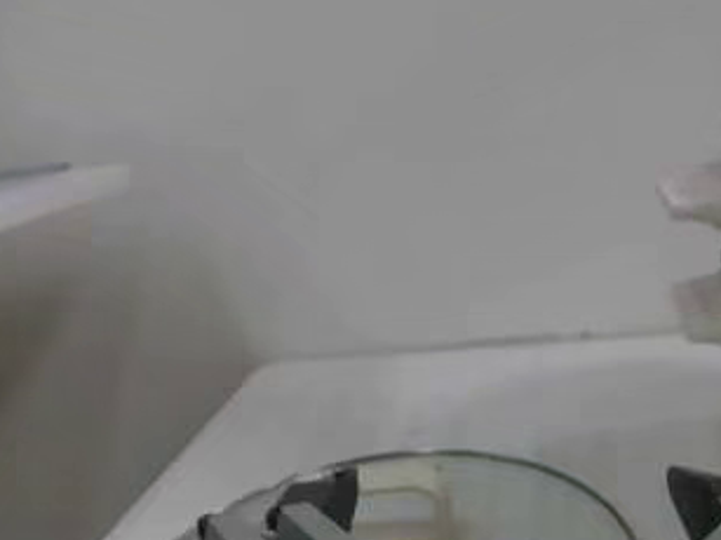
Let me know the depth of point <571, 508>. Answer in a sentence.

It's about 0.439 m away.

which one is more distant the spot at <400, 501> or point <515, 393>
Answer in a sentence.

Point <515, 393> is deeper.

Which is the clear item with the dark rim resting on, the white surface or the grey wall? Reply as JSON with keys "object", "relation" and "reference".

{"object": "clear item with dark rim", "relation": "on", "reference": "white surface"}

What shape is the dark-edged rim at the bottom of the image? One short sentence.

The rim is curved, like part of a circle or oval.

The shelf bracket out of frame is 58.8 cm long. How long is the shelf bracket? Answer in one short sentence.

The shelf bracket is 58.8 cm long.

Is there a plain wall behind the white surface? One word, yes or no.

Yes

